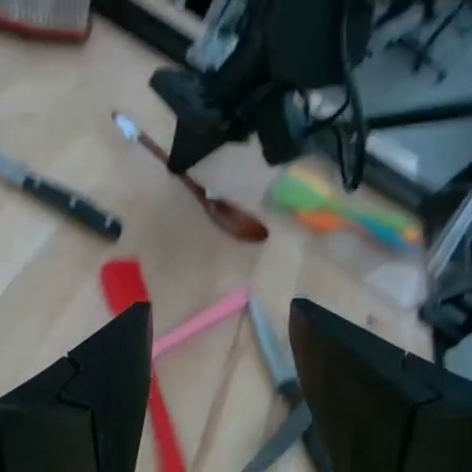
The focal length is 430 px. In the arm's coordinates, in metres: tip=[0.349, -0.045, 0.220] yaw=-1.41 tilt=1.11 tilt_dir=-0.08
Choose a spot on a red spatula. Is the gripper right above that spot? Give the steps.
Red spatula: pixel (123, 283)
Where the gripper would land: below the image
Offset right in the image ≈ 0.038 m
Offset up in the image ≈ 0.154 m
Image right, in the arm's axes = (cos(yaw), sin(yaw)) = (cos(-1.41), sin(-1.41)) = (0.160, -0.987)
Image up, in the arm's axes = (-sin(yaw), cos(yaw)) = (0.987, 0.160)
Move = offset right × image right + offset up × image up = 0.038 × (0.160, -0.987) + 0.154 × (0.987, 0.160) = (0.158, -0.013) m
New position = tip + move = (0.349, -0.045) + (0.158, -0.013) = (0.507, -0.058) m
Length of the move = √(0.158² + (-0.013)²) = 0.159 m
Lined up (within 0.02 m)? 0.159 ≥ 0.02, so no
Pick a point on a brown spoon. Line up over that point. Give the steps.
Brown spoon: pixel (248, 235)
Where the gripper would land: below the image
Offset right in the image ≈ 0.171 m
Offset up in the image ≈ 0.253 m
Image right, in the arm's axes = (cos(yaw), sin(yaw)) = (cos(-1.41), sin(-1.41)) = (0.160, -0.987)
Image up, in the arm's axes = (-sin(yaw), cos(yaw)) = (0.987, 0.160)
Move = offset right × image right + offset up × image up = 0.171 × (0.160, -0.987) + 0.253 × (0.987, 0.160) = (0.277, -0.128) m
New position = tip + move = (0.349, -0.045) + (0.277, -0.128) = (0.626, -0.173) m
Length of the move = √(0.277² + (-0.128)²) = 0.305 m
Lined up to begin with (within 0.02 m)? 0.305 ≥ 0.02, so no
